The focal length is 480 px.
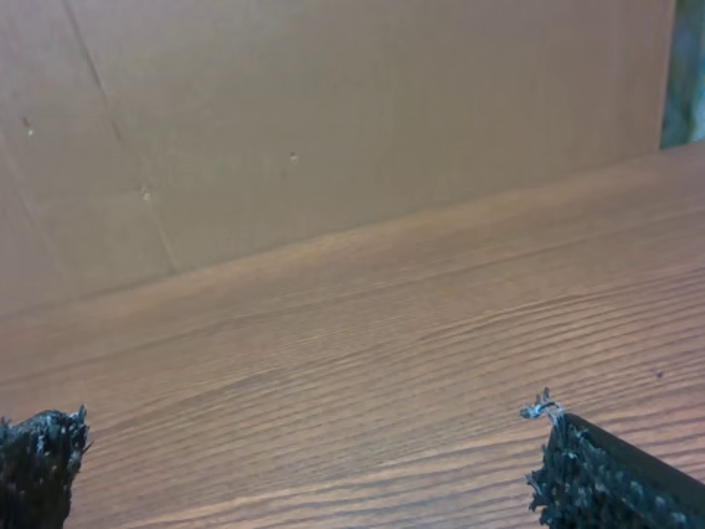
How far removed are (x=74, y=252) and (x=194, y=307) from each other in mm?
205

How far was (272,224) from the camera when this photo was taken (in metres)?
0.618

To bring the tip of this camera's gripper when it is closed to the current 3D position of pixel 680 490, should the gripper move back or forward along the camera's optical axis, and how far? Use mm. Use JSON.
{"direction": "back", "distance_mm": 27}

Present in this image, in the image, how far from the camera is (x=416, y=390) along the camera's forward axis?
35.3cm

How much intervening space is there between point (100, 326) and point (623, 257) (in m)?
0.551

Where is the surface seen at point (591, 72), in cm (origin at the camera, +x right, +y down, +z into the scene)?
(28.7, -23.2, 59.3)

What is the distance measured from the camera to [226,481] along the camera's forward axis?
311 mm

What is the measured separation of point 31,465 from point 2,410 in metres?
0.464

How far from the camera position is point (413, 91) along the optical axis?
57.3 centimetres

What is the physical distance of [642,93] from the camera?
2.017ft

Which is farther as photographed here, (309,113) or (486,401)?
(309,113)

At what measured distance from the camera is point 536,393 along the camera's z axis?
12.91 inches

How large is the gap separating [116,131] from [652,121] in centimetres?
66.7

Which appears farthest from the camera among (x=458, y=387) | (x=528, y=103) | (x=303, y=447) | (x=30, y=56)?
(x=528, y=103)

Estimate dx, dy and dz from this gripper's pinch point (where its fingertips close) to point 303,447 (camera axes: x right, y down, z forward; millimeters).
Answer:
(-27, 91, 230)

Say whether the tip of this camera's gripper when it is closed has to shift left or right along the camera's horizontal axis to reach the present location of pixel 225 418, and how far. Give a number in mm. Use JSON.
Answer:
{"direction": "left", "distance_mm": 92}

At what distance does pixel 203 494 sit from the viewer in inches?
12.00

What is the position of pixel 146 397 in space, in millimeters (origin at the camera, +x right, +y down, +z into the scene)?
(-181, 116, 404)

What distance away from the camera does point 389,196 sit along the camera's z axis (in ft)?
2.049

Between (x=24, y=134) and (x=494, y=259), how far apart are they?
54.9cm

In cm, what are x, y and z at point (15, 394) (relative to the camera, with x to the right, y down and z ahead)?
(-33.4, 12.9, 44.6)

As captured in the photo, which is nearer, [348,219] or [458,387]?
[458,387]

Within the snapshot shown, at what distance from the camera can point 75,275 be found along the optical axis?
60.9cm

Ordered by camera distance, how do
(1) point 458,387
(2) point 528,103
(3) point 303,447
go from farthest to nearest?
1. (2) point 528,103
2. (1) point 458,387
3. (3) point 303,447

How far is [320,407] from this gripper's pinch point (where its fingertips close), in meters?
0.270

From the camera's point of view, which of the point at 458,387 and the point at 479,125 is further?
the point at 479,125

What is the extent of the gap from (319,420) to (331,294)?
17.5 centimetres
